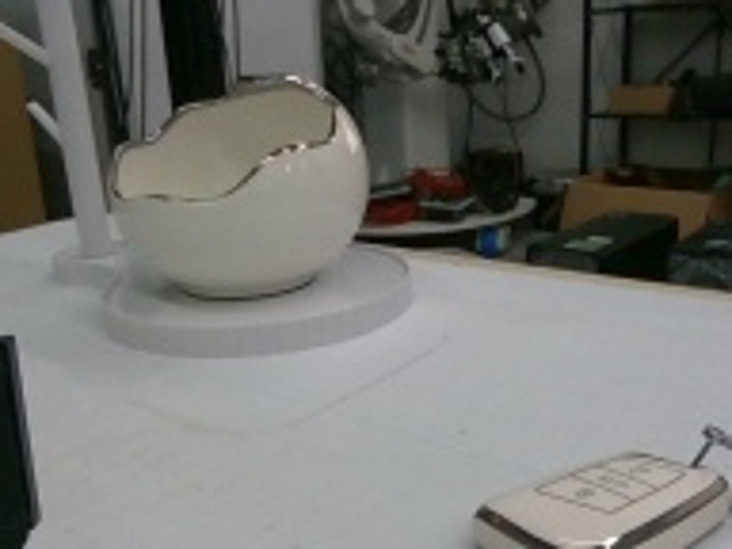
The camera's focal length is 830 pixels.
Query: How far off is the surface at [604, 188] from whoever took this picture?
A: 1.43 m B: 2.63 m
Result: B
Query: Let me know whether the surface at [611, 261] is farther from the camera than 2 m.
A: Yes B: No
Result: B
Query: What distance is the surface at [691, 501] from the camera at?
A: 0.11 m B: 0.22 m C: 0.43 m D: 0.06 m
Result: B
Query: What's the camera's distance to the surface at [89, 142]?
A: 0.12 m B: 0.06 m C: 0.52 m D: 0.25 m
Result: C
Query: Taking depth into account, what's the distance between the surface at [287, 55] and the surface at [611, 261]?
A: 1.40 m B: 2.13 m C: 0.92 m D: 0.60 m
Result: A
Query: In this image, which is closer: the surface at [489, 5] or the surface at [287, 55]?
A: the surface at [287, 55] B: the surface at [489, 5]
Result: A
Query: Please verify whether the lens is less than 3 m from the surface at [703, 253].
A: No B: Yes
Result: B
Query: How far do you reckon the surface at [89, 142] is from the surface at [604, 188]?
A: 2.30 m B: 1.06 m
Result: A
